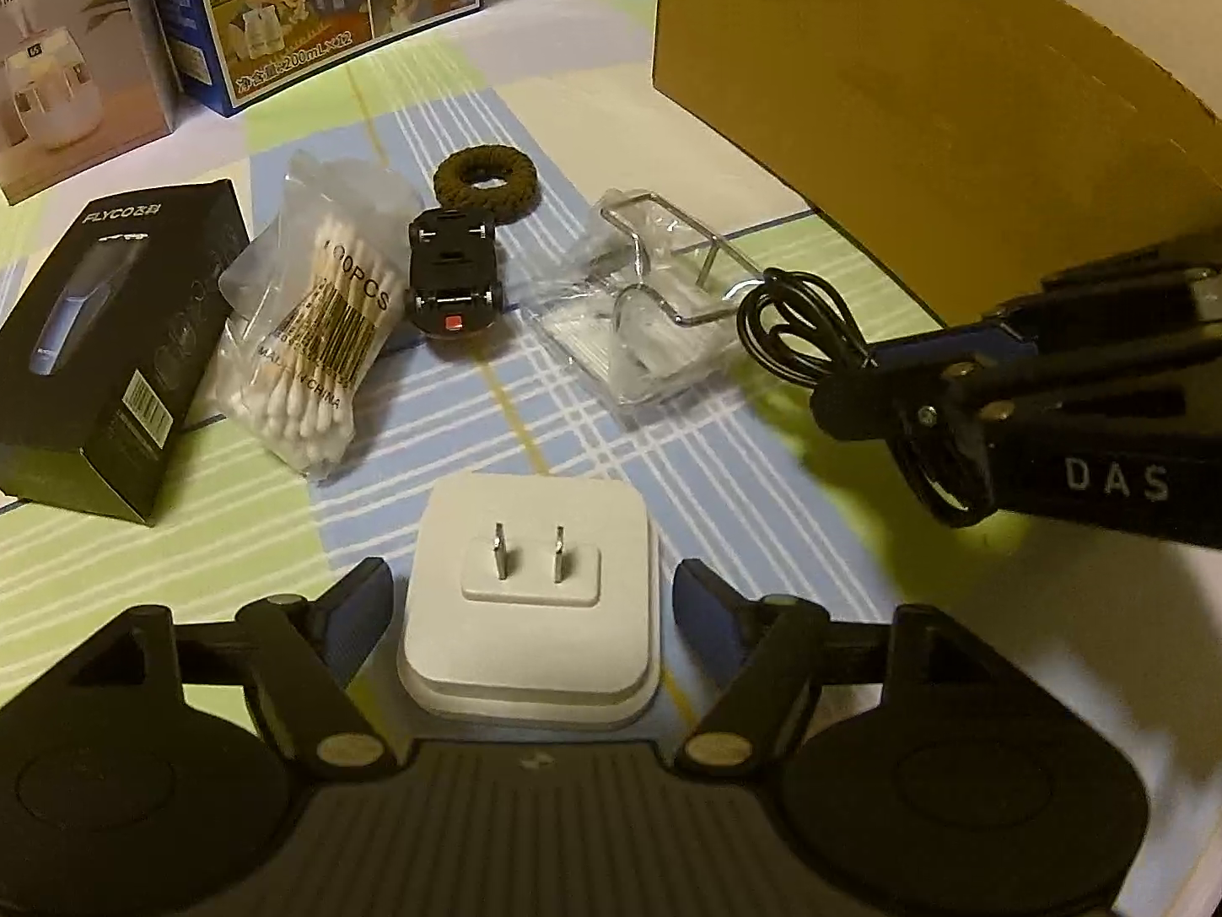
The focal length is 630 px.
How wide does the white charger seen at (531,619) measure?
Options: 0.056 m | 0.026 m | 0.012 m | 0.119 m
0.056 m

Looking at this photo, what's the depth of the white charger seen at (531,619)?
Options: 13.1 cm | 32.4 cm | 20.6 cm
13.1 cm

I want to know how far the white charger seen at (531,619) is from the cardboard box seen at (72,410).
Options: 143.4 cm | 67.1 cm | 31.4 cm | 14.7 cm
14.7 cm

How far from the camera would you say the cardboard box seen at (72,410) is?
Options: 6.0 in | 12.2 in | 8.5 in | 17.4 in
6.0 in

